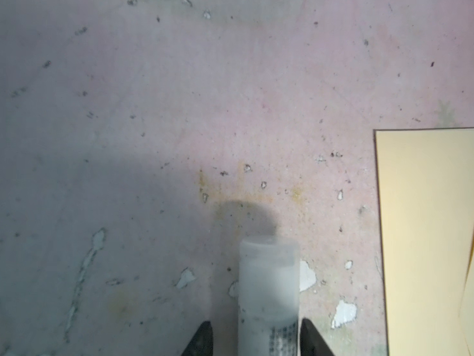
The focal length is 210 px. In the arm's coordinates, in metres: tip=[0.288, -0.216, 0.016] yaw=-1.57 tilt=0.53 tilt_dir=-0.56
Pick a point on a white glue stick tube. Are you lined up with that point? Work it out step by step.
White glue stick tube: at (267, 287)
Spot straight below the gripper: (252, 330)
Gap right in the image ≈ 0.002 m
Gap up in the image ≈ 0.022 m
Image right, in the arm's axes = (cos(yaw), sin(yaw)) = (cos(-1.57), sin(-1.57)) = (0.001, -1.000)
Image up, in the arm's axes = (-sin(yaw), cos(yaw)) = (1.000, 0.001)
Move = gap right × image right + gap up × image up = 0.002 × (0.001, -1.000) + 0.022 × (1.000, 0.001) = (0.022, -0.002) m
New position = tip + move = (0.288, -0.216) + (0.022, -0.002) = (0.310, -0.218) m
Length of the move = √(0.022² + (-0.002)²) = 0.022 m
Lined up (within 0.02 m)? 0.022 ≥ 0.02, so no
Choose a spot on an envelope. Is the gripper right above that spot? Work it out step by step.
Envelope: at (437, 244)
Spot straight below the gripper: (252, 330)
Gap right in the image ≈ 0.123 m
Gap up in the image ≈ 0.027 m
Image right, in the arm's axes = (cos(yaw), sin(yaw)) = (cos(-1.57), sin(-1.57)) = (0.001, -1.000)
Image up, in the arm's axes = (-sin(yaw), cos(yaw)) = (1.000, 0.001)
Move = gap right × image right + gap up × image up = 0.123 × (0.001, -1.000) + 0.027 × (1.000, 0.001) = (0.027, -0.123) m
New position = tip + move = (0.288, -0.216) + (0.027, -0.123) = (0.315, -0.339) m
Length of the move = √(0.027² + (-0.123)²) = 0.126 m
Lined up (within 0.02 m)? 0.126 ≥ 0.02, so no
